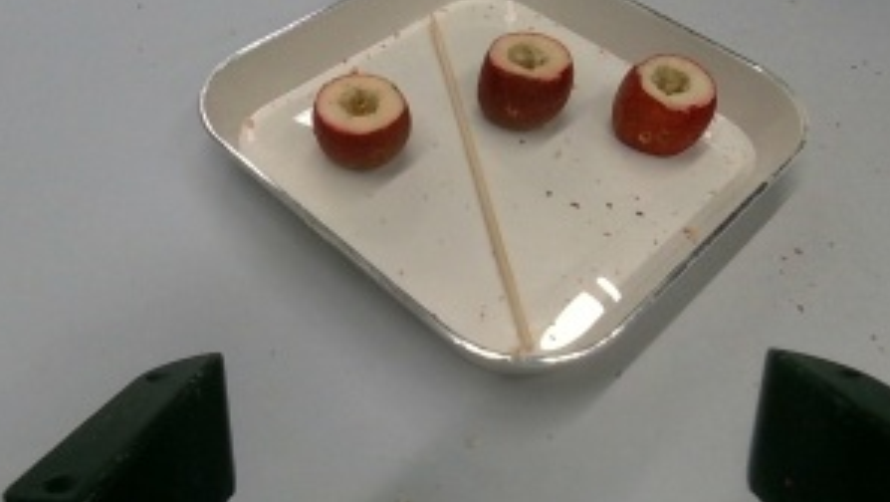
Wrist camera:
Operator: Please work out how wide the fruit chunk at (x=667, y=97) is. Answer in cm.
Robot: That'd be about 3.0 cm.
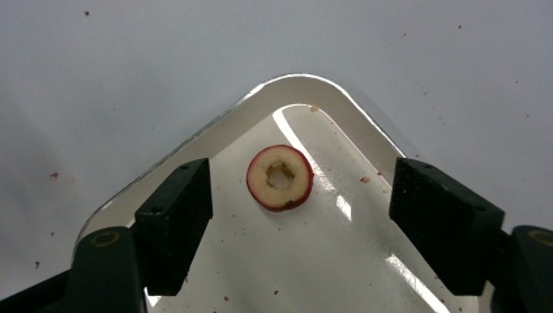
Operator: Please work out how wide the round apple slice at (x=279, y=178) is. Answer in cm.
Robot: That'd be about 2.8 cm.
